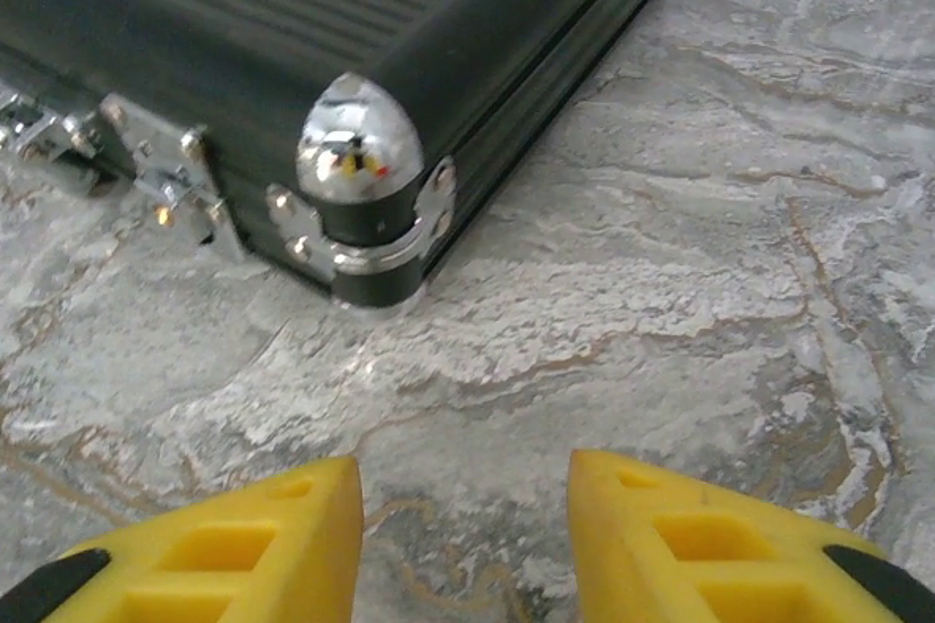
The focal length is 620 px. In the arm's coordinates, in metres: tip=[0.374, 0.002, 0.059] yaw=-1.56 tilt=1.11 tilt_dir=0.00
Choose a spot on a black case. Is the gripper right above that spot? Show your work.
Black case: pixel (318, 59)
Spot straight below the gripper: (463, 551)
Gap right in the image ~ -0.025 m
Gap up in the image ~ 0.066 m
Image right, in the arm's axes = (cos(yaw), sin(yaw)) = (cos(-1.56), sin(-1.56)) = (0.011, -1.000)
Image up, in the arm's axes = (-sin(yaw), cos(yaw)) = (1.000, 0.011)
Move = gap right * image right + gap up * image up = -0.025 * (0.011, -1.000) + 0.066 * (1.000, 0.011) = (0.066, 0.026) m
New position = tip + move = (0.374, 0.002) + (0.066, 0.026) = (0.440, 0.028) m
Distance to move = sqrt(0.066**2 + 0.026**2) = 0.071 m
Lined up (within 0.02 m)? 0.071 >= 0.02, so no
